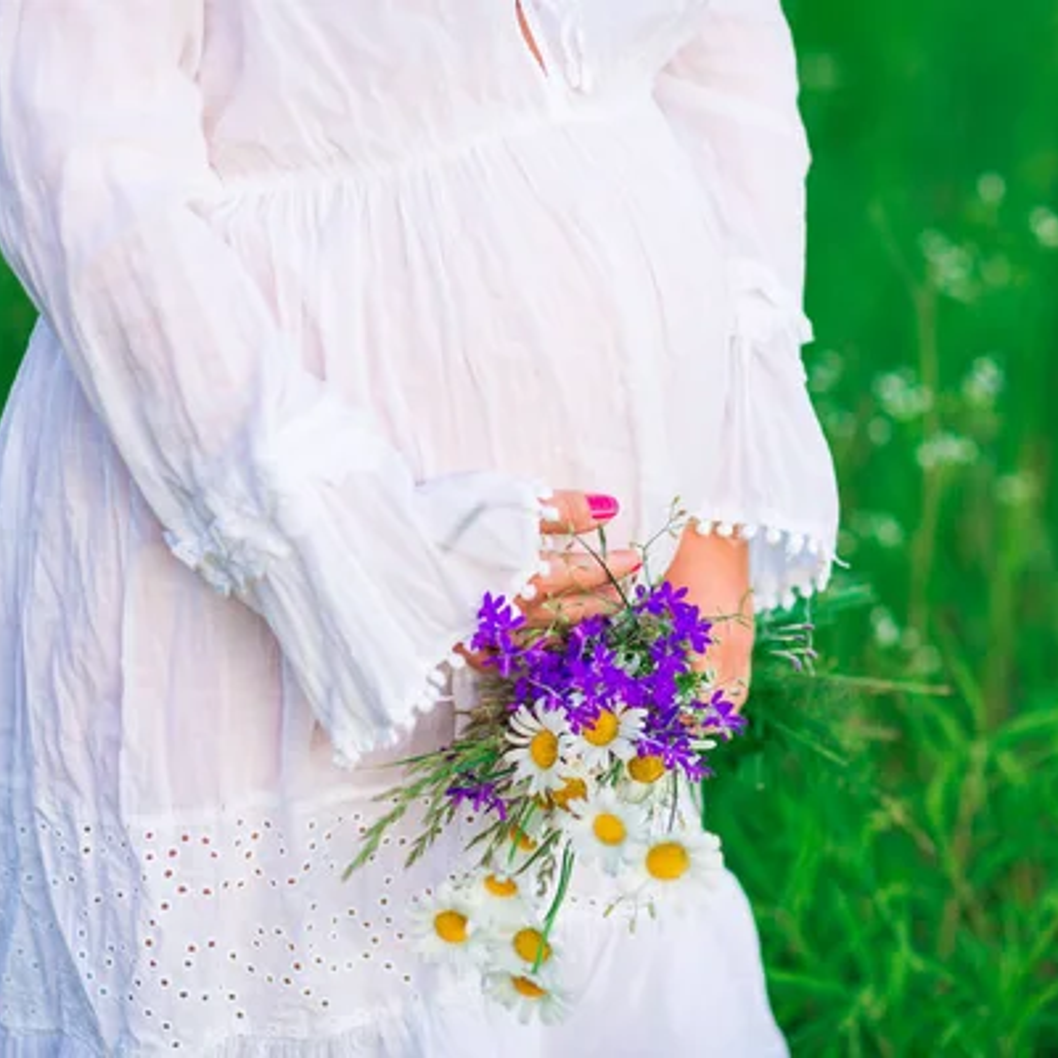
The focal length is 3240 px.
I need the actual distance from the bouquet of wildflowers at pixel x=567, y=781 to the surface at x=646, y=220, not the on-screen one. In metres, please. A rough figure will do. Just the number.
0.3

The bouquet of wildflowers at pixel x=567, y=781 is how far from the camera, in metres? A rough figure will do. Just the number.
1.5

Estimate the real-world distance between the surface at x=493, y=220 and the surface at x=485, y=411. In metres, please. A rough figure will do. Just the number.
0.1

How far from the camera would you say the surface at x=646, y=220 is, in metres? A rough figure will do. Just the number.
1.7

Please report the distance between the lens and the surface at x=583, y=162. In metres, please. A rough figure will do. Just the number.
1.6

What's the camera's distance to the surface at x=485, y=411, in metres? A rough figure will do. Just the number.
1.6

